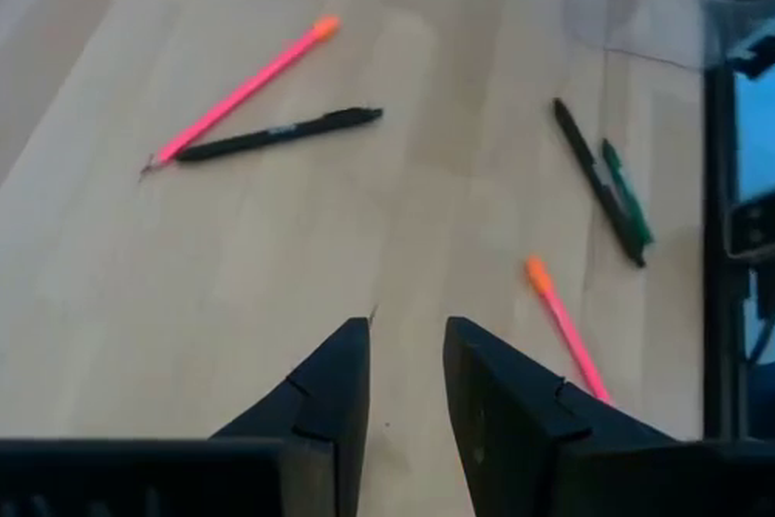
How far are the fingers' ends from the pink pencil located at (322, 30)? about 13 inches
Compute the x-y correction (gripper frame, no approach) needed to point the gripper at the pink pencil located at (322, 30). left: 2 inches, up: 4 inches
